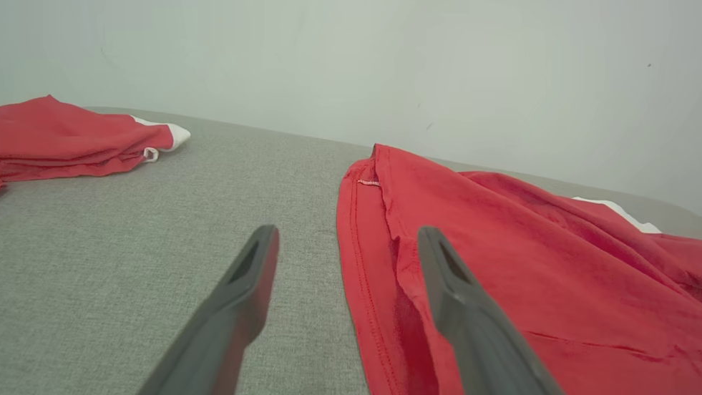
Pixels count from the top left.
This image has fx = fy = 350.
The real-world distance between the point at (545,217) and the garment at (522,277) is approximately 113 millimeters.
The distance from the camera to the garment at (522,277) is 263 millimeters.
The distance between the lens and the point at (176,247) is 241 millimeters.
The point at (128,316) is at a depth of 191 millimeters.
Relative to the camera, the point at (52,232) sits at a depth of 230 millimeters.
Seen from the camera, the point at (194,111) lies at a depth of 640 millimeters.
